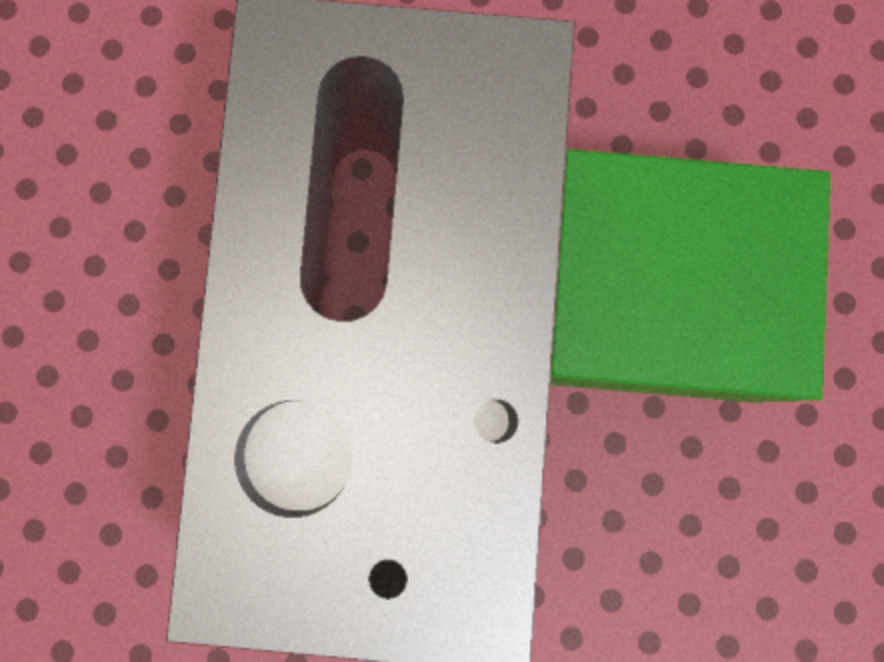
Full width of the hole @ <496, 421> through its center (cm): 1 cm
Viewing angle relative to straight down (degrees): 6 deg
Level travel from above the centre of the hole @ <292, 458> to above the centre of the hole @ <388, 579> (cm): 3 cm
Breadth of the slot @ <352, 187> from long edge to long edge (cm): 2 cm
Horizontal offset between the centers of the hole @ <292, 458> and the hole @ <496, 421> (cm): 4 cm
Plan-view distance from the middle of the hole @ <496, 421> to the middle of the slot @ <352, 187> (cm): 6 cm
